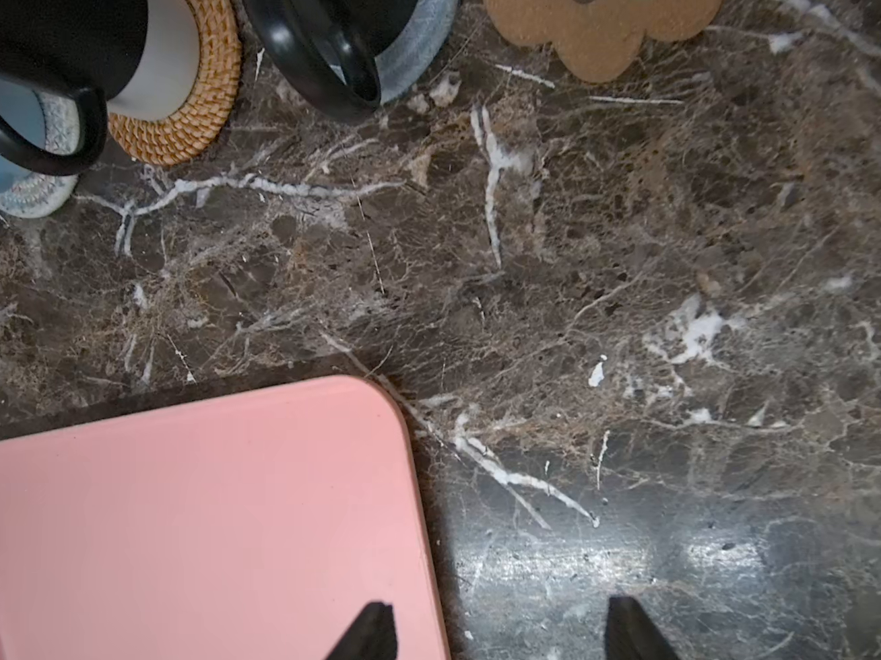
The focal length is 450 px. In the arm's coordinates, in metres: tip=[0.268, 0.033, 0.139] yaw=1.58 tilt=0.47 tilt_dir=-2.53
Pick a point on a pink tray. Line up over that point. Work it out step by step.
Pink tray: at (176, 547)
Where the gripper would land: (572, 455)
Error right in the picture ≈ -0.251 m
Error up in the picture ≈ -0.073 m
Picture right, in the arm's axes = (cos(yaw), sin(yaw)) = (cos(1.58), sin(1.58)) = (-0.009, 1.000)
Picture up, in the arm's axes = (-sin(yaw), cos(yaw)) = (-1.000, -0.009)
Move = error right * picture right + error up * picture up = -0.251 * (-0.009, 1.000) + (-0.073) * (-1.000, -0.009) = (0.075, -0.250) m
Target = tip + move = (0.268, 0.033) + (0.075, -0.250) = (0.343, -0.217) m
Distance to move = sqrt(0.075^2 + (-0.250)^2) = 0.261 m
Lined up before the move (within 0.02 m)? 0.261 >= 0.02, so no
